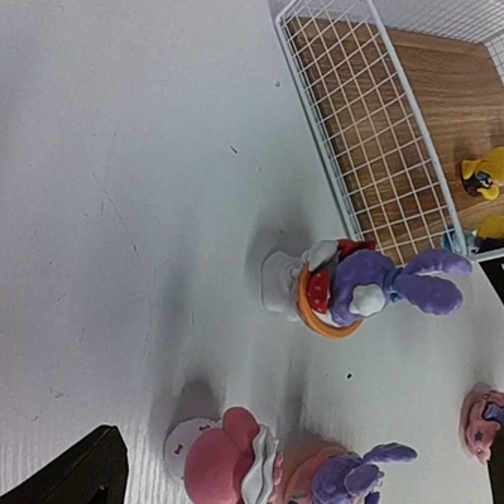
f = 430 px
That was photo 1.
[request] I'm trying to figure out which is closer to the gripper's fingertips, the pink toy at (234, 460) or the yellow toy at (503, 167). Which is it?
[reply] The pink toy.
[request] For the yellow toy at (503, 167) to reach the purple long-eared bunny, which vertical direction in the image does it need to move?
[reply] Down.
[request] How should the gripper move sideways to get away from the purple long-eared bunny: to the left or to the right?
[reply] Left.
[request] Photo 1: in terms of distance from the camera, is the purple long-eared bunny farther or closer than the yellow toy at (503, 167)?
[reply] Closer.
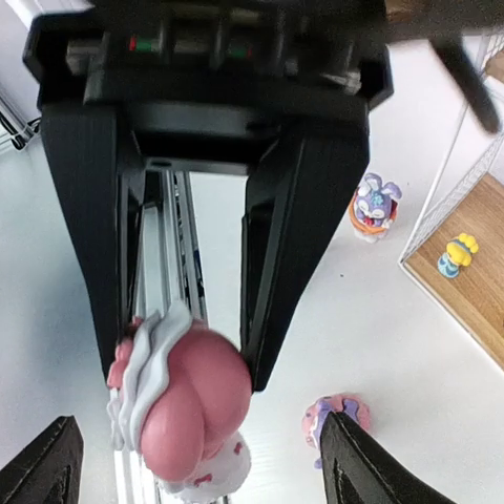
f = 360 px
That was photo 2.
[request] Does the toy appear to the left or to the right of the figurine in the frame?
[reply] Left.
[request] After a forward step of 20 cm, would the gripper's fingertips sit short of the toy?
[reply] No.
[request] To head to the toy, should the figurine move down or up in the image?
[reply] Down.
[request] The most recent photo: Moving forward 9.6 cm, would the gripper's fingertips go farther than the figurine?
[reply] No.
